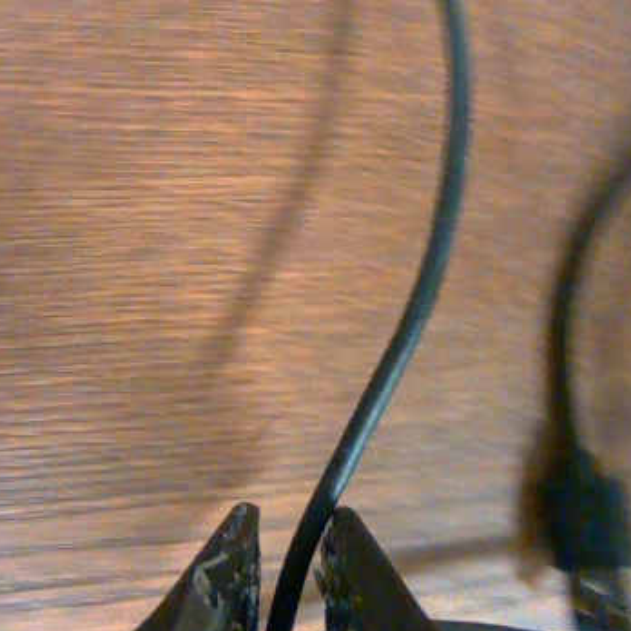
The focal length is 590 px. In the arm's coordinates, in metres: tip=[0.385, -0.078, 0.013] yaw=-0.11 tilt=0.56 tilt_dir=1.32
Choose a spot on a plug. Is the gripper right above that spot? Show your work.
Plug: at (581, 495)
Where the gripper would land: (289, 505)
Gap right in the picture ~ 0.061 m
Gap up in the picture ~ 0.002 m
Picture right, in the arm's axes = (cos(yaw), sin(yaw)) = (cos(-0.11), sin(-0.11)) = (0.994, -0.110)
Picture up, in the arm's axes = (-sin(yaw), cos(yaw)) = (0.110, 0.994)
Move = gap right * picture right + gap up * picture up = 0.061 * (0.994, -0.110) + 0.002 * (0.110, 0.994) = (0.061, -0.005) m
Target = tip + move = (0.385, -0.078) + (0.061, -0.005) = (0.446, -0.083) m
Distance to move = sqrt(0.061**2 + (-0.005)**2) = 0.061 m
Lined up (within 0.02 m)? 0.061 >= 0.02, so no
